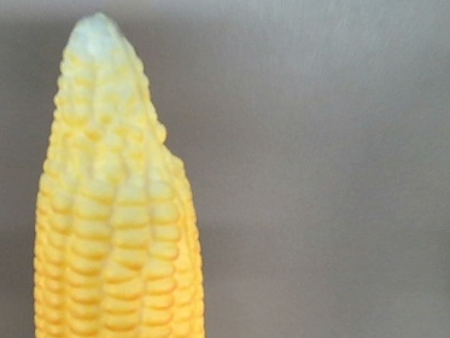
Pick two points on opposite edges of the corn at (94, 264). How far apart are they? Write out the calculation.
Actual size ≈ 3.9 cm
Endpoints: (35, 267), (200, 261)
Size in pixels = √((200 - 35)² + (267 - 261)²) = 165 px
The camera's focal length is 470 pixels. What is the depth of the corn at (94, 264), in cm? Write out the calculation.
Depth = focal length · actual size / size in pixels = 470 · 3.9 / 165 = 11.1 cm
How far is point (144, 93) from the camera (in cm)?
10.9
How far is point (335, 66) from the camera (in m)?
0.207
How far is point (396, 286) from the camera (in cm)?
25.1
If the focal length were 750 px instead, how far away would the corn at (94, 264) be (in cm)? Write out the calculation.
Depth = focal length · actual size / size in pixels = 750 · 3.9 / 165 = 17.7 cm
